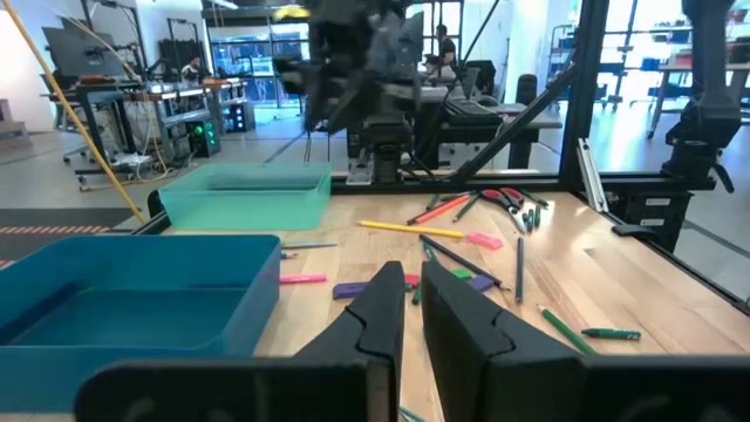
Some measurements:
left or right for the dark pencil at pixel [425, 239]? Right
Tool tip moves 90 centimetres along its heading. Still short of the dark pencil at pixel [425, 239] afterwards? No
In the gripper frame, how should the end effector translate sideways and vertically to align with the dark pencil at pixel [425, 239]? Right 5.8 centimetres, then down 16.7 centimetres
